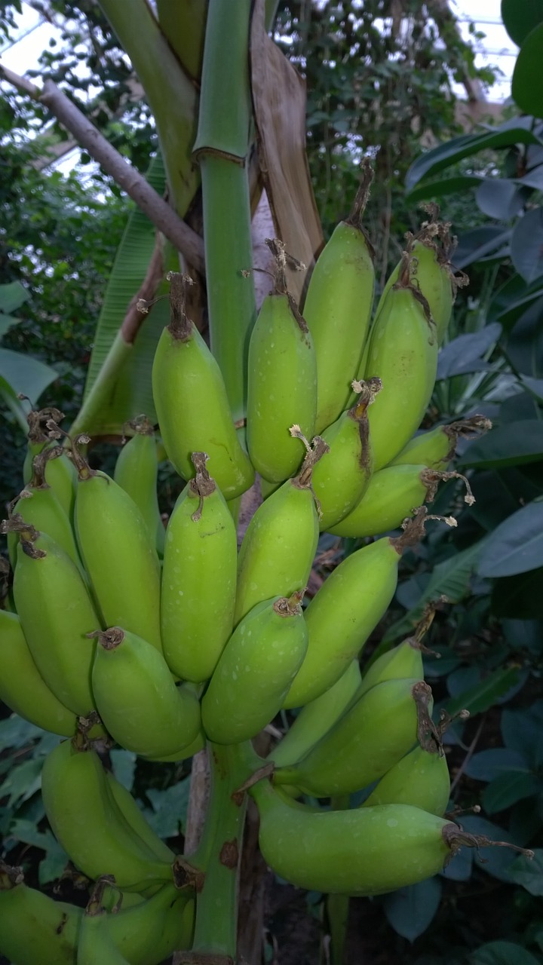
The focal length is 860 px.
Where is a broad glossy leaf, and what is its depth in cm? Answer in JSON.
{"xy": [470, 148], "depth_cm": 74.5}
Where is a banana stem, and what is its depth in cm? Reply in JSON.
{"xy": [222, 851], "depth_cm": 45.0}
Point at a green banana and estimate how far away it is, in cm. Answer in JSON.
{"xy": [340, 309], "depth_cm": 47.9}
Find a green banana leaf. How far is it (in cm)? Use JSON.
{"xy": [112, 319], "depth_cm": 75.2}
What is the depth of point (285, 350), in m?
0.433
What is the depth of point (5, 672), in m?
0.458
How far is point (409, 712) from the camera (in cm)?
43.6
